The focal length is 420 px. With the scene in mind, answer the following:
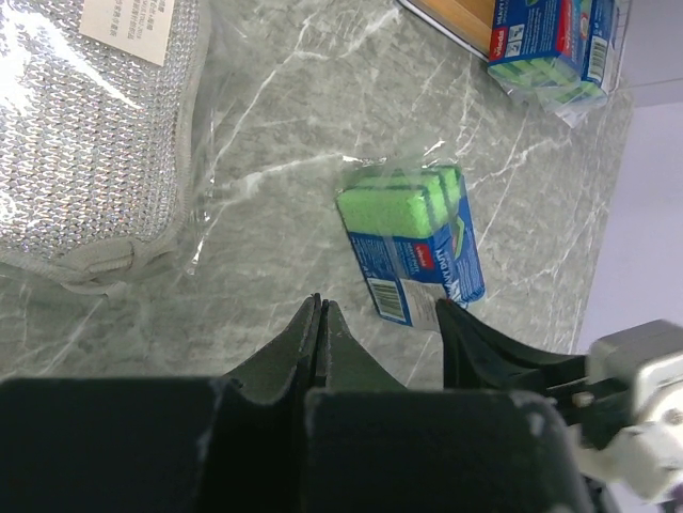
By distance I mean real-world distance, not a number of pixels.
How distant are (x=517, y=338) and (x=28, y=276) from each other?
553 millimetres

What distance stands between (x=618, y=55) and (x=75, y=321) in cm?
57.5

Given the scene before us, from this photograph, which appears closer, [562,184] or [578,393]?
[578,393]

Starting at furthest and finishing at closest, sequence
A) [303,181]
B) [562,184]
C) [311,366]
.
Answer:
[562,184]
[303,181]
[311,366]

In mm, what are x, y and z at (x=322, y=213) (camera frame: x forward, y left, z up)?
(317, 13, 35)

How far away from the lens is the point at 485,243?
1.577 feet

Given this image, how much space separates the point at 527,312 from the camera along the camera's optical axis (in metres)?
0.586

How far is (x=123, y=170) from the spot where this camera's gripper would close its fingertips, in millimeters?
100

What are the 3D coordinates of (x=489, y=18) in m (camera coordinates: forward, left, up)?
(0.401, -0.145, 0.233)

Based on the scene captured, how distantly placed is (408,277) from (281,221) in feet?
0.343

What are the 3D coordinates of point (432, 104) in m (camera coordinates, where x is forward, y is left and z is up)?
(0.385, -0.086, 0.143)

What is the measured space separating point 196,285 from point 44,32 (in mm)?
148

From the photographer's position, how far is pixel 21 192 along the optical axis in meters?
0.151

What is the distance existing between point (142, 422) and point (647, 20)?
2.701ft

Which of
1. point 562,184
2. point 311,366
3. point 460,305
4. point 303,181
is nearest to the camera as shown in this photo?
point 311,366

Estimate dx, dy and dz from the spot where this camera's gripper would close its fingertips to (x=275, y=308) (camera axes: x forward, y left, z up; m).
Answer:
(0.151, 0.040, -0.017)

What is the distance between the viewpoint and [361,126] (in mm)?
330

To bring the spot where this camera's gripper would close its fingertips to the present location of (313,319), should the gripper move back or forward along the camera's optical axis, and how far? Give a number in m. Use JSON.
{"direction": "back", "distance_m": 0.028}

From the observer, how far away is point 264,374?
81 millimetres

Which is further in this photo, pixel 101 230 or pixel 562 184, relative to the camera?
pixel 562 184

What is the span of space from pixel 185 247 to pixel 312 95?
13.8cm

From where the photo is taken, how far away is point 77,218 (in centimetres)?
16.2

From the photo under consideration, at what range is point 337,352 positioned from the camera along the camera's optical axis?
9.5cm

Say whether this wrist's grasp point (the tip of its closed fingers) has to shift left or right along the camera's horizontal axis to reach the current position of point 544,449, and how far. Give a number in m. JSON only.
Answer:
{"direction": "right", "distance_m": 0.021}

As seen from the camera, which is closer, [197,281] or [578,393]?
[578,393]

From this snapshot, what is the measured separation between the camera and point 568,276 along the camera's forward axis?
0.670m

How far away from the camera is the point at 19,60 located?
0.145 m
